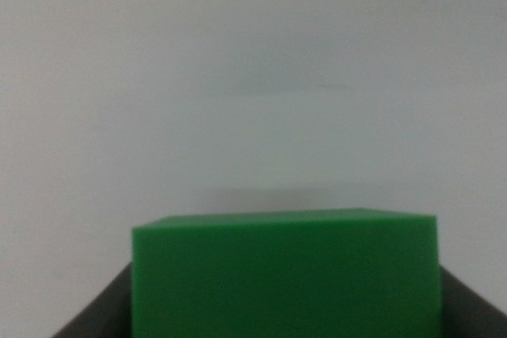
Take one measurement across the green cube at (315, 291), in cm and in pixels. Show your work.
True size ≈ 5.5 cm
Edge pixels: (132, 291), (439, 291)
Apparent size = 439 - 132 = 307 px
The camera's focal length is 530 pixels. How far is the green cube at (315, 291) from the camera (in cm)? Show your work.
Distance = focal length * true size / apparent size = 530 * 5.5 / 307 = 9.5 cm
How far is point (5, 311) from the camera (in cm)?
23.5
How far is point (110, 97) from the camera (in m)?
0.259
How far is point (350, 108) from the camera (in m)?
0.276
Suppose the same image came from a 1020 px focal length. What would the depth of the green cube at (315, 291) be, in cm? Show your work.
Distance = focal length * true size / apparent size = 1020 * 5.5 / 307 = 18.3 cm
